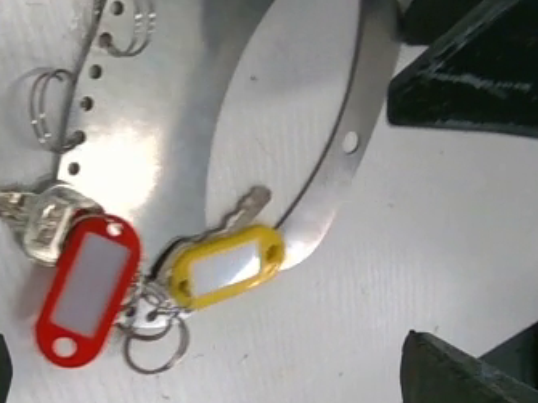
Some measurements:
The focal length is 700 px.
How wide is the red-tagged key, for grasping purposes? No need to be exact.
=> 2 centimeters
what length is the red-tagged key
A) 3 centimeters
B) 2 centimeters
C) 9 centimeters
D) 5 centimeters
=> D)
What's nearer the camera in this picture, the red-tagged key or the yellow tag?
A) the yellow tag
B) the red-tagged key
=> B)
